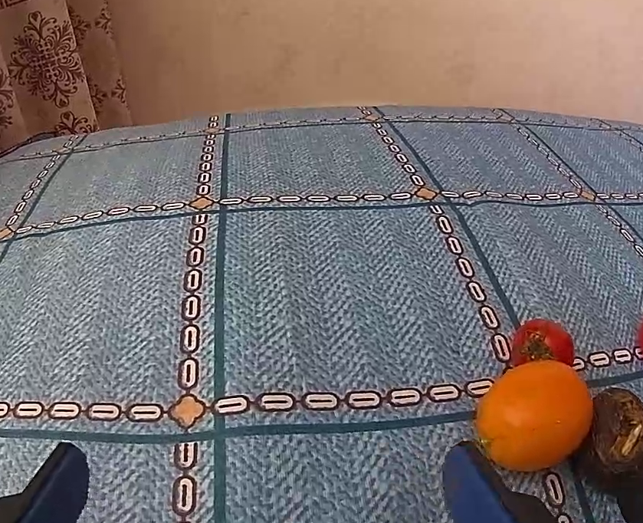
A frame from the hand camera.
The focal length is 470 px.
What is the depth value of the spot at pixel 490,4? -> Approx. 90.1 cm
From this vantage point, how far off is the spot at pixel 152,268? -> Approx. 21.2 cm
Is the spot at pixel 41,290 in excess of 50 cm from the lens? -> No
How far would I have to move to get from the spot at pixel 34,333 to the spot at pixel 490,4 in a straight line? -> Approx. 107.8 cm
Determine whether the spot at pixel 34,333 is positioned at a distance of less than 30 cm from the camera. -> Yes
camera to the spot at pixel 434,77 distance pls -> Approx. 100.5 cm
